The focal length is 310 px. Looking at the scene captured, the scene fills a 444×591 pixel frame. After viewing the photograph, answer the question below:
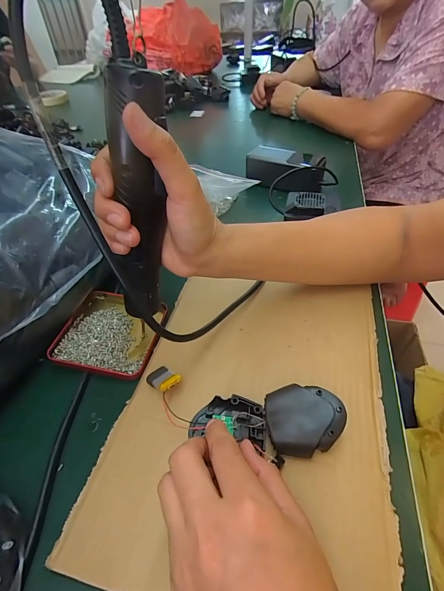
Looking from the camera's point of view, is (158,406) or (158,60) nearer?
(158,406)

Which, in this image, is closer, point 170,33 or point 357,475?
point 357,475

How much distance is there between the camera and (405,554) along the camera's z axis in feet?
0.66

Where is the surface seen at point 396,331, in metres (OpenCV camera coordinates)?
(0.489, 0.100, 0.870)

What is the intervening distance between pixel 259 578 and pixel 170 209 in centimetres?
22.3

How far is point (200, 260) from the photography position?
0.27 metres

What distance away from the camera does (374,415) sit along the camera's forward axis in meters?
0.26

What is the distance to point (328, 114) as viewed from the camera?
717 mm

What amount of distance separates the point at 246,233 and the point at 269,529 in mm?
214

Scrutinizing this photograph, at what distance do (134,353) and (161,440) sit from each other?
0.10 m

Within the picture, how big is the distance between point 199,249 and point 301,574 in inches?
8.18

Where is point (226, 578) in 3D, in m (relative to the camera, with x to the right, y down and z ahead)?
(0.002, 0.128, 0.140)

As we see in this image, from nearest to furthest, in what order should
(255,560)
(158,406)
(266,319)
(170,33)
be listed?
(255,560) < (158,406) < (266,319) < (170,33)

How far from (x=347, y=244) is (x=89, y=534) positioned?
0.32 metres

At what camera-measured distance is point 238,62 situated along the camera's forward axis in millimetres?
1407

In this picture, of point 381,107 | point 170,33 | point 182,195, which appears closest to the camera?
point 182,195

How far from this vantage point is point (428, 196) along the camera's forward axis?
2.705 ft

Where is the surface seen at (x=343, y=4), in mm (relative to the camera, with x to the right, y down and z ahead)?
(560, -1338, 1428)

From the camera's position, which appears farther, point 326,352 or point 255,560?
point 326,352

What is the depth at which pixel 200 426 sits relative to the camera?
0.819 feet

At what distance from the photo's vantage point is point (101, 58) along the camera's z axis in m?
1.29

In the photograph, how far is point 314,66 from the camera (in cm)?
96.6

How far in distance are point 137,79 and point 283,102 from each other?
74.5 cm
